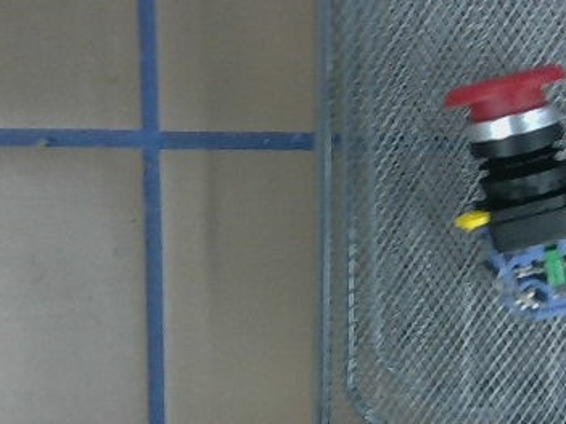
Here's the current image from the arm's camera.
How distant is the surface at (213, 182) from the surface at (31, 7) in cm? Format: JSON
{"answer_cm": 13.6}
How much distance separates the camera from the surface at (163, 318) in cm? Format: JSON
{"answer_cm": 43.1}
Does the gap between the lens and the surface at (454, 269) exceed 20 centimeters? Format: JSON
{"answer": true}
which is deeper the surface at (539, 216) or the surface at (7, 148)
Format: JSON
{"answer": "surface at (7, 148)"}
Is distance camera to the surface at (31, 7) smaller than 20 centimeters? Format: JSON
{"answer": false}
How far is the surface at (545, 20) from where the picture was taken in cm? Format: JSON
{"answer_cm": 37.7}
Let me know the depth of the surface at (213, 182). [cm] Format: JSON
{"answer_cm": 41.9}
